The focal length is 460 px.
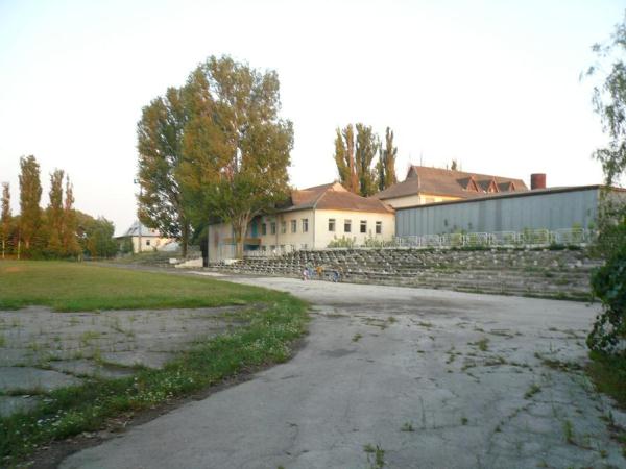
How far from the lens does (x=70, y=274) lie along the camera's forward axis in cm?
2225

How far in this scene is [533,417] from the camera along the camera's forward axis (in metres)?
4.36

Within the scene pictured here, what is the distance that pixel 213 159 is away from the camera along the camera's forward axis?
42.9m

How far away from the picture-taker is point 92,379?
528cm

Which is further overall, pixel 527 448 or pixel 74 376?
pixel 74 376

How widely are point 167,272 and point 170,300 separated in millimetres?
23635

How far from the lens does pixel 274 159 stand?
145 ft

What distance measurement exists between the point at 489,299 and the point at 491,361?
11.2 m

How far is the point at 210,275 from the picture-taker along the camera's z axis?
3309 centimetres

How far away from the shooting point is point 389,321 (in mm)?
10695

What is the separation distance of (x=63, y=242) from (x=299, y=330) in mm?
50688

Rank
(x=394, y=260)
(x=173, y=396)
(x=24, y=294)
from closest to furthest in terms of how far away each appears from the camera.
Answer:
(x=173, y=396) < (x=24, y=294) < (x=394, y=260)

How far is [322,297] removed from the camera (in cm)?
1727

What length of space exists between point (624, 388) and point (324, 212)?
39837 millimetres

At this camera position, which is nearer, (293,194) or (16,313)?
(16,313)

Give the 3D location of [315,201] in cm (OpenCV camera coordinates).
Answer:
(26, -326, 4538)

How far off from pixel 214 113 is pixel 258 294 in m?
32.0

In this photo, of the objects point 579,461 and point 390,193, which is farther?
point 390,193

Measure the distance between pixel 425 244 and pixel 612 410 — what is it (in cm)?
3213

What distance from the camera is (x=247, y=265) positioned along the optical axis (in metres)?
44.1

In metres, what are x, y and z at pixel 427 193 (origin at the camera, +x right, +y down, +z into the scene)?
(12.40, -4.47, 49.72)

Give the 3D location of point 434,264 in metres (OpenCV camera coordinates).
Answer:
(7.23, 1.77, 27.25)

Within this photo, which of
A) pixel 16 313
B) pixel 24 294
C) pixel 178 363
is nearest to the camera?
pixel 178 363
